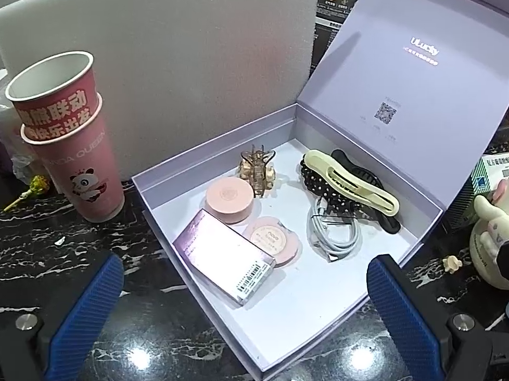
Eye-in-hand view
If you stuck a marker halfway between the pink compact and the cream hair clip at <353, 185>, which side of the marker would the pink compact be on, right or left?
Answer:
left
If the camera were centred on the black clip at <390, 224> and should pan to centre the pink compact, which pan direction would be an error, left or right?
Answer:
right
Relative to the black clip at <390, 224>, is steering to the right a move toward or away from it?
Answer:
toward
